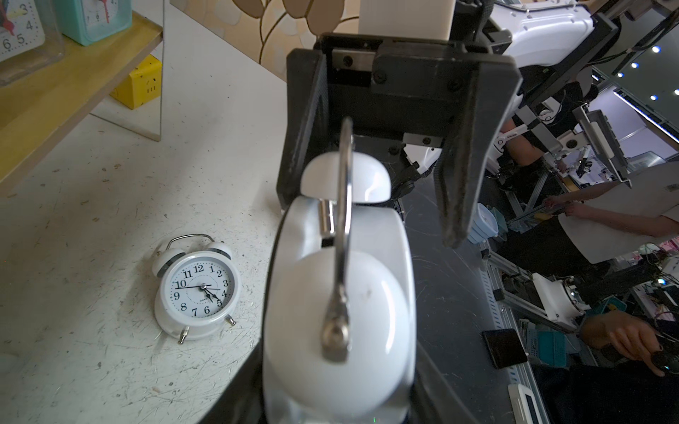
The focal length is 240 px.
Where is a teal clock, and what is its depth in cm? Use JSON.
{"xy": [90, 19], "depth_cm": 19.1}
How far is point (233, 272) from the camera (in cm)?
28.9
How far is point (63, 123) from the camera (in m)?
0.164
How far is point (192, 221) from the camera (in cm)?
33.5
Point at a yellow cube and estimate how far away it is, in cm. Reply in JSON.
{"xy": [138, 90], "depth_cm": 35.0}
